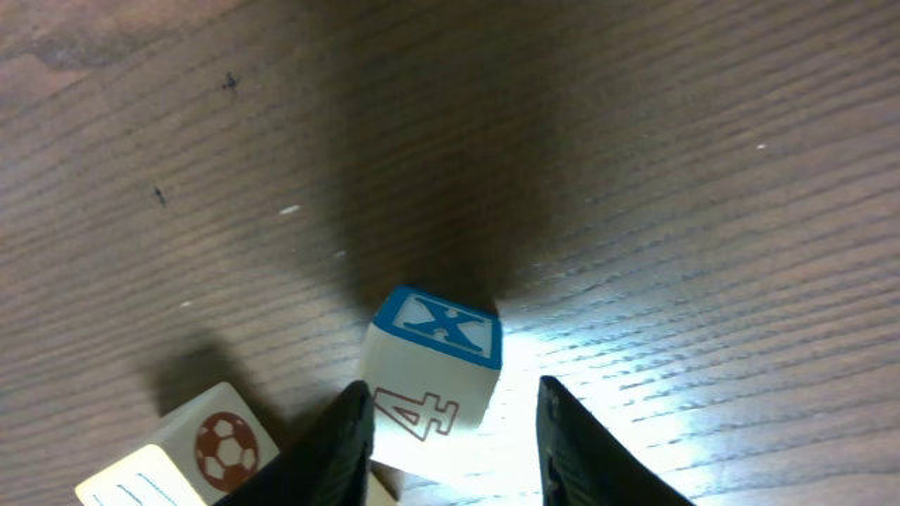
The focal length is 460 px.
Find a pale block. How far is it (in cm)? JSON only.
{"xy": [429, 364], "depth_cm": 9.5}
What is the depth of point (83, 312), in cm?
13.7
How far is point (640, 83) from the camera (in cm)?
10.6
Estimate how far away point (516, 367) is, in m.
0.125
